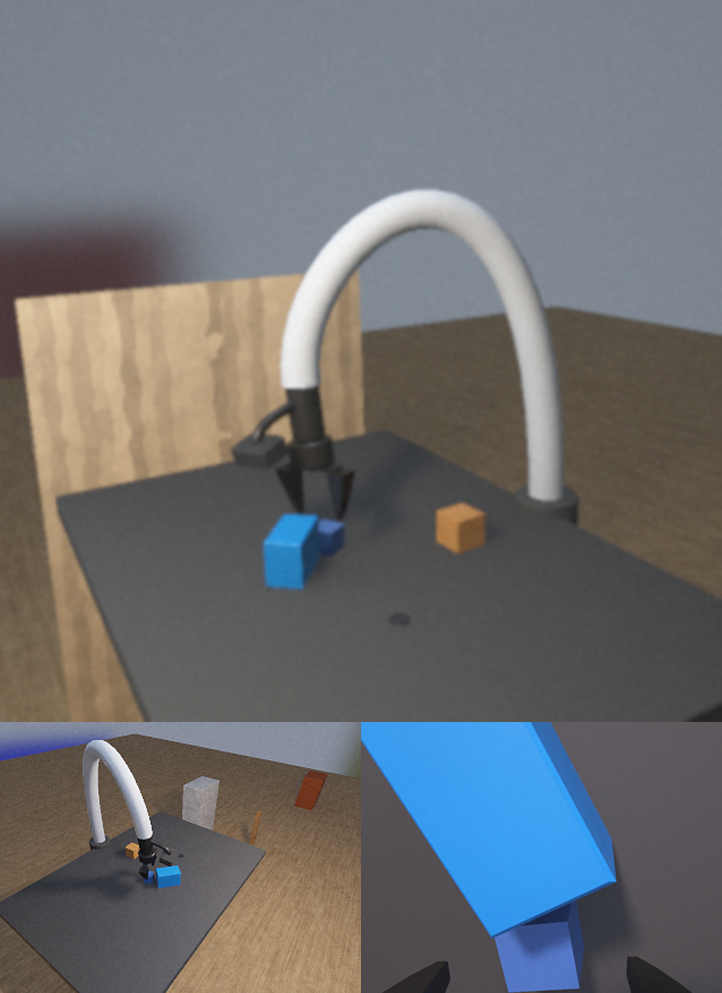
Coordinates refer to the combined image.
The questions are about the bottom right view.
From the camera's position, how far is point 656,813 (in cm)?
13.3

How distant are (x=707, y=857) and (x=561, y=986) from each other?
87mm

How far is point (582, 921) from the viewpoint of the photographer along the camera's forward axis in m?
0.155

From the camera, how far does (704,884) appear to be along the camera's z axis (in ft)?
0.451

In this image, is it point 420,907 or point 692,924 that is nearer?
point 692,924

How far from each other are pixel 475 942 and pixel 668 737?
0.461ft

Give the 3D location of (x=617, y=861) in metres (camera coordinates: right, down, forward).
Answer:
(0.036, 0.002, 0.142)

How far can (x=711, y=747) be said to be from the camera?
121 mm

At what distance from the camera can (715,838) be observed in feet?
0.429

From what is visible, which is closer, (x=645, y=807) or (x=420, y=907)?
(x=645, y=807)

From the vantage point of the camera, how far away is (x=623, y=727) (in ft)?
0.412

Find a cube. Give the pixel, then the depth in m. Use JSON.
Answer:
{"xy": [543, 952], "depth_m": 0.127}

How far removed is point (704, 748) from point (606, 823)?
0.051m

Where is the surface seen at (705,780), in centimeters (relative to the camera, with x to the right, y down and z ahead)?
(7.0, -3.3, 12.5)

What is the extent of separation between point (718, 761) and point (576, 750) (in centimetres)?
6.0

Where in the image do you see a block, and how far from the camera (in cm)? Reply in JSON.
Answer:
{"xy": [498, 812], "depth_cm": 8.6}

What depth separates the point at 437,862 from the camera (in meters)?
0.161

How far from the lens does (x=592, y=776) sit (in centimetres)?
13.4
